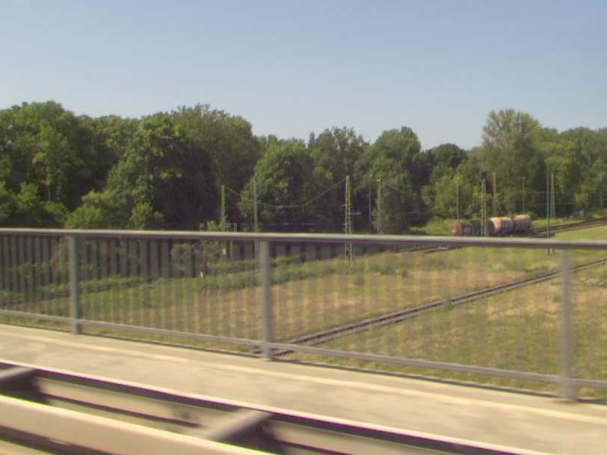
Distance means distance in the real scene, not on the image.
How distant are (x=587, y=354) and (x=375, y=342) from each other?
12790 millimetres

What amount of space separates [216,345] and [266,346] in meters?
3.31

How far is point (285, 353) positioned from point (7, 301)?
39435 mm

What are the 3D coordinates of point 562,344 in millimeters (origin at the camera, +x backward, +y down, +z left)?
(-45532, 6999, -16259)

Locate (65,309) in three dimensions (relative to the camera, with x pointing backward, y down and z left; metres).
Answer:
(-7.31, 0.78, 2.33)

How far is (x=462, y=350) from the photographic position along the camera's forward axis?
145 ft

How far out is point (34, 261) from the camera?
7717 millimetres

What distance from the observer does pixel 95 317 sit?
697cm

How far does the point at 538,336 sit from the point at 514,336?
172 cm

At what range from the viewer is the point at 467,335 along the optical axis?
4887 cm

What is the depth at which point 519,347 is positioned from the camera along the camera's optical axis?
45015mm

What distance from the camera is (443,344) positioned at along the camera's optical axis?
46225 millimetres

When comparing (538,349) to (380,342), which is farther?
(380,342)

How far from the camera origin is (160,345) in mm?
48087

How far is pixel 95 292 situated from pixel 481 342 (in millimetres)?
42108

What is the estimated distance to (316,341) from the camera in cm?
4785

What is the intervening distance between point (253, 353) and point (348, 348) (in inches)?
241

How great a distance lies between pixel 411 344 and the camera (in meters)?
45.5

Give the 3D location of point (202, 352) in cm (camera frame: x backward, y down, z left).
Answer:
(-4569, 741, 615)
